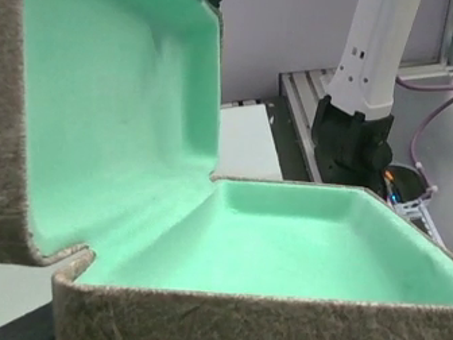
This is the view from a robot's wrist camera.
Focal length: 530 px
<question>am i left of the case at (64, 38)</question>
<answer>no</answer>
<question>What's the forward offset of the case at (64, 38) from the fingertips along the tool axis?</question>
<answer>about 1.1 cm</answer>
